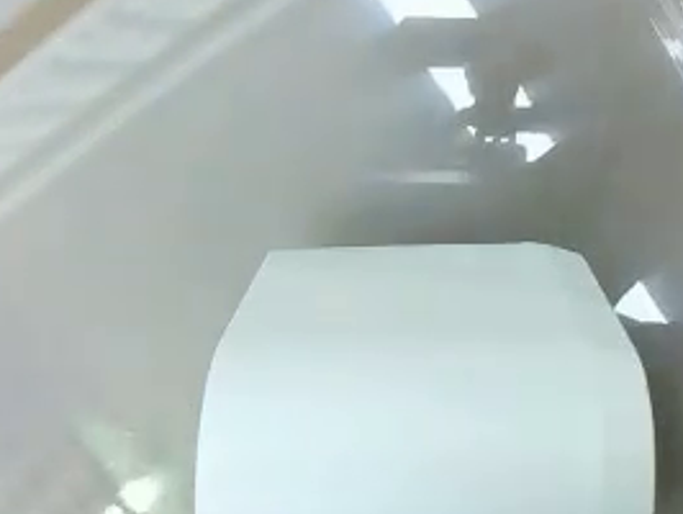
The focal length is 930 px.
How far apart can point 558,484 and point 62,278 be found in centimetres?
12.9

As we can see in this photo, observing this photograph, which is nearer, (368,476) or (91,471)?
(368,476)

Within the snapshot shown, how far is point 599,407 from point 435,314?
0.070ft

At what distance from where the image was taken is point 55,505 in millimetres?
198

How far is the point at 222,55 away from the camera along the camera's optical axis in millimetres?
170

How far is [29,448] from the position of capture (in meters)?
0.195

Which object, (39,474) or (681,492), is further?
(39,474)

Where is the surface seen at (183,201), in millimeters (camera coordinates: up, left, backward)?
(11, 30, -178)

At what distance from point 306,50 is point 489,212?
45 mm

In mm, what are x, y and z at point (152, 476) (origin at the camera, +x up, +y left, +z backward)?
(-46, 40, -192)

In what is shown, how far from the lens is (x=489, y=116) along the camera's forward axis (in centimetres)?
16.5

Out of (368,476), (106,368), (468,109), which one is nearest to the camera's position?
(368,476)

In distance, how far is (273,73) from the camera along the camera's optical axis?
16.9cm

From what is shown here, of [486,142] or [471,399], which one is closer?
[471,399]

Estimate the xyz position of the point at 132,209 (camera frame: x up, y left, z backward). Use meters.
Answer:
(0.009, 0.041, -0.180)

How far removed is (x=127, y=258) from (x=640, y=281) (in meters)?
0.099

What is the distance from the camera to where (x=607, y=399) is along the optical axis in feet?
0.285

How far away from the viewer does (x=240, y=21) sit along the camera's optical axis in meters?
0.168

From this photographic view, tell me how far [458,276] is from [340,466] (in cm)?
3.2

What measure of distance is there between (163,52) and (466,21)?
56mm

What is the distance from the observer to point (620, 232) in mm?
166

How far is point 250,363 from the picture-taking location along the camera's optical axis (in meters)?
0.092

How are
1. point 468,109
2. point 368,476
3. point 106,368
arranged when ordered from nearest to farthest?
point 368,476 → point 468,109 → point 106,368
